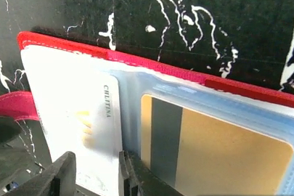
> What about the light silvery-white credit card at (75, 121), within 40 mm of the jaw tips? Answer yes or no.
yes
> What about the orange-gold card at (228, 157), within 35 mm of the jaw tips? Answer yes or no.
no
